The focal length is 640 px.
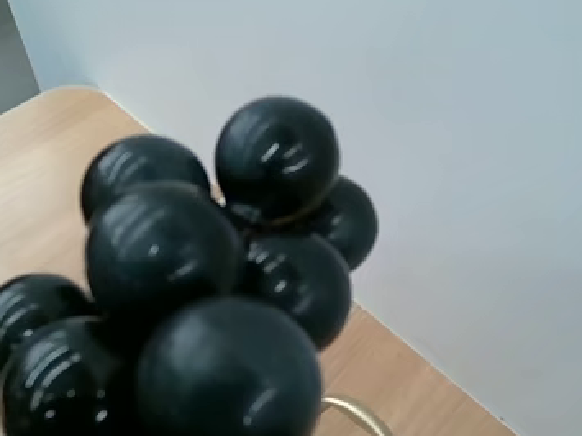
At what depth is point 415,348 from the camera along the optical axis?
18.01 inches

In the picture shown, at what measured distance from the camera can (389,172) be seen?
14.75 inches

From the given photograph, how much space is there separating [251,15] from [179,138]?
0.191 meters

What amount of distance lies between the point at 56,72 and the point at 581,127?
1.875 feet

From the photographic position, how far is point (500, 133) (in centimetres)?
30.0

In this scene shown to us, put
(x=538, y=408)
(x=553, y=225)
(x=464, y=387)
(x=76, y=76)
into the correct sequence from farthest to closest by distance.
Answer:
(x=76, y=76) > (x=464, y=387) > (x=538, y=408) > (x=553, y=225)

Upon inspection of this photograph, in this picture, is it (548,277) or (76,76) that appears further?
(76,76)

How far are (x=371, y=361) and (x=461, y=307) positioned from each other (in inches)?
3.40

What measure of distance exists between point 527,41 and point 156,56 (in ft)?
1.032

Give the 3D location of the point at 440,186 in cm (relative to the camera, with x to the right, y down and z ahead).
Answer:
(8.0, -1.7, 34.9)

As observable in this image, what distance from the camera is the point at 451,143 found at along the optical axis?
12.82 inches

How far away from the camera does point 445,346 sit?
1.407 ft

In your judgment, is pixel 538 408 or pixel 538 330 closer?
pixel 538 330

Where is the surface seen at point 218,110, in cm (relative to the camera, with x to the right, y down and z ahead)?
(-5.5, -8.0, 47.7)

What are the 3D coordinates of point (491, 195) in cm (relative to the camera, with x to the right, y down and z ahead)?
(9.9, -1.1, 32.6)

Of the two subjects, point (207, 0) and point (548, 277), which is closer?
point (548, 277)

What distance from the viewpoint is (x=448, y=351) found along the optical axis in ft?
1.404

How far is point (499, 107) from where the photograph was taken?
292 millimetres

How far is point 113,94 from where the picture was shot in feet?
1.967

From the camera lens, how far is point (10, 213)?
51.2cm

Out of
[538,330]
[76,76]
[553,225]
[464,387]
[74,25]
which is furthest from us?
[76,76]

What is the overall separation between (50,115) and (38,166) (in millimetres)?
66

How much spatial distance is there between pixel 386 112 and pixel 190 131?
22.8cm
